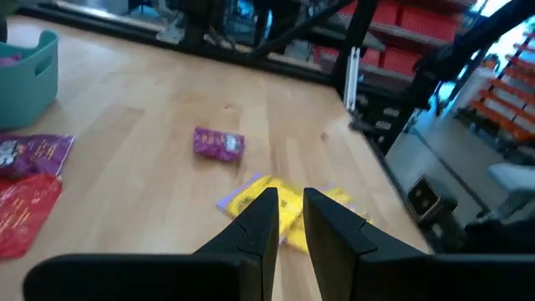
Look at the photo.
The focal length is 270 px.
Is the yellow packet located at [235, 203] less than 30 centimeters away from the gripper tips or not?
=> Yes
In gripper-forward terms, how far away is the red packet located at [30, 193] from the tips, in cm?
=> Still 10.7 centimeters.
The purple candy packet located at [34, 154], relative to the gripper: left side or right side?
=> My answer: left.
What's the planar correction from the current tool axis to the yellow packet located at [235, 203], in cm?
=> Aligning the claw with the yellow packet located at [235, 203] in the end effector's frame takes 4.7 centimeters to the left and 9.3 centimeters down.
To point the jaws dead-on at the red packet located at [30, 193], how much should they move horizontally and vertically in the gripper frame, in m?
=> The sideways and vertical offset from the gripper's axis to the red packet located at [30, 193] is 0.216 meters to the left and 0.055 meters down.
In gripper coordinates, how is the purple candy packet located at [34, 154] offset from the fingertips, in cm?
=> Move the gripper 23.9 centimeters to the left, 3.4 centimeters down and 14.6 centimeters forward.
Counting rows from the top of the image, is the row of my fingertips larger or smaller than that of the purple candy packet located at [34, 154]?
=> The row number is larger for the fingertips.
